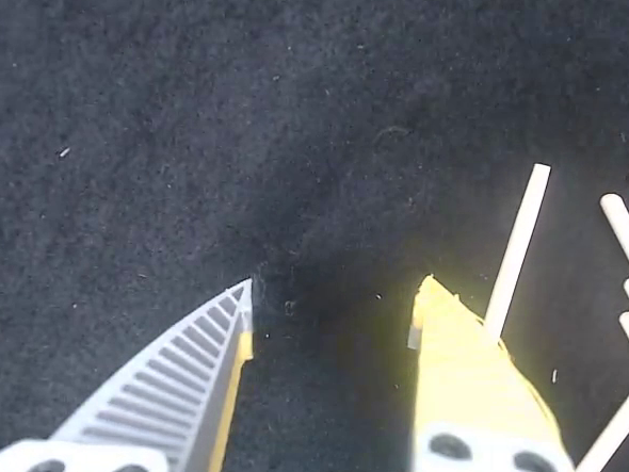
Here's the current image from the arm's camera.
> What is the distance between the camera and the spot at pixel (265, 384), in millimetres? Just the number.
152
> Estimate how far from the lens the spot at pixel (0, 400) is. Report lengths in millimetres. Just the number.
146
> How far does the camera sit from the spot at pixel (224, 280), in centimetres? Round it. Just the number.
15
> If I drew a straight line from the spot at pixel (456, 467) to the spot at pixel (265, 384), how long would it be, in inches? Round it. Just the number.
3
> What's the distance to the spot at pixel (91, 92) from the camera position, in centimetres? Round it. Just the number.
14
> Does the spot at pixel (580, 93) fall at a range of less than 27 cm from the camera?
Yes.
